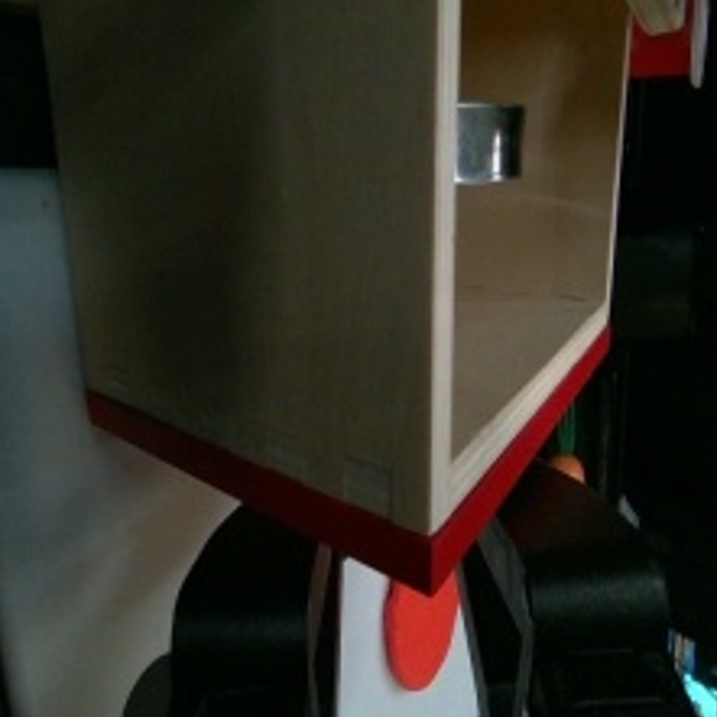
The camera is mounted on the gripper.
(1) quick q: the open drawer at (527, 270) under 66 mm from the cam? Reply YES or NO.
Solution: NO
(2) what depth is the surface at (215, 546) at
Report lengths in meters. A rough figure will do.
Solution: 0.08
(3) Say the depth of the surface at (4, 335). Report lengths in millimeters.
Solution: 93
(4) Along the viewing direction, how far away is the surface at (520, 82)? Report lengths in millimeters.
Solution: 132
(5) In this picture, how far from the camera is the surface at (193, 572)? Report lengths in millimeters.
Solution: 78
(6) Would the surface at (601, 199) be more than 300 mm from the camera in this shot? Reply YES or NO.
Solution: NO
